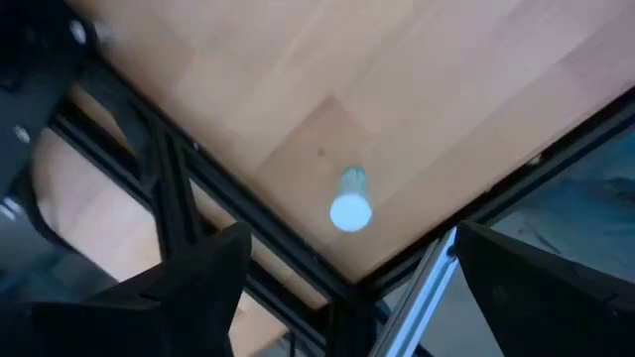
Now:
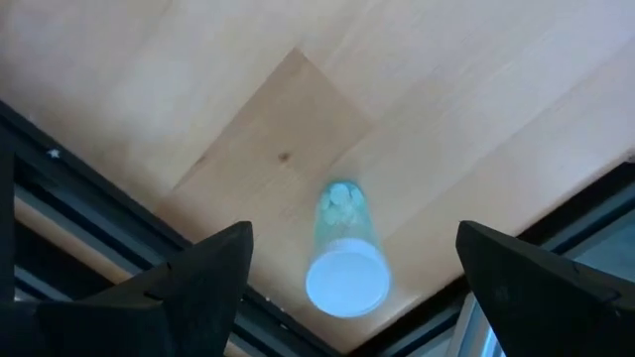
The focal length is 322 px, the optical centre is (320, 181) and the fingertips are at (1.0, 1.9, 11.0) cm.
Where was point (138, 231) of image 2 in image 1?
[238, 192]
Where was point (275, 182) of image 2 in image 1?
[315, 166]
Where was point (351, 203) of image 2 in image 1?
[357, 179]
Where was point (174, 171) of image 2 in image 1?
[256, 158]
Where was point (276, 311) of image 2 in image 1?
[310, 248]
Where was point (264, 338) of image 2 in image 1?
[305, 263]
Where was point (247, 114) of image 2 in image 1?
[301, 128]
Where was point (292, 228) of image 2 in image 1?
[323, 194]
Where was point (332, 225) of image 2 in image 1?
[345, 187]
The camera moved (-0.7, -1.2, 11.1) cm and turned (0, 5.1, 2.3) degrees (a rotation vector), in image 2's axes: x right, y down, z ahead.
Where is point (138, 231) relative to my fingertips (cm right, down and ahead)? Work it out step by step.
In image 1: (238, 192)
Lens distortion: small
Without the rotation = (238, 192) rotated by (0, -5.1, -2.3) degrees = (207, 196)
Shift in x = 207 - 138 = 69 px
Pixels from centre = 207 - 320 = -113 px
Depth = (focal length × move right - pixels from centre × move ahead) / shift = (322 × (-0.7) - (-113) × 11.1) / 69 = (-225.4 - (-1254.3)) / 69 = 1028.9 / 69 = 14.9 cm
Right of the camera = (x - centre x) × depth / focal length = (138 - 320) × 14.9 / 322 = -8.4 cm
Down from the camera = (y - centre y) × depth / focal length = (231 - 181) × 14.9 / 322 = 2.3 cm
From the fingertips = (right, down, depth) - fingertips = (-8.4, 2.3, 14.9) - (1.0, 1.9, 11.0) = (-9.4, 0.4, 3.9) cm
Would closing now pinch that exact spot? no
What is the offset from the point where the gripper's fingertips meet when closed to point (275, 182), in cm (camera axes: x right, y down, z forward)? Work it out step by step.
In image 1: (315, 166)
Lens distortion: small, but the parallax is too slight for a reliable depth
Estimated depth ≈ 15.5 cm
Right of the camera = (x - centre x) × depth / focal length = (275 - 320) × 15.5 / 322 = -2.2 cm
Down from the camera = (y - centre y) × depth / focal length = (182 - 181) × 15.5 / 322 = 0.0 cm
From the fingertips = (right, down, depth) - fingertips = (-2.2, 0.0, 15.5) - (1.0, 1.9, 11.0) = (-3.2, -1.9, 4.5) cm
Would closing now pinch that exact spot? no
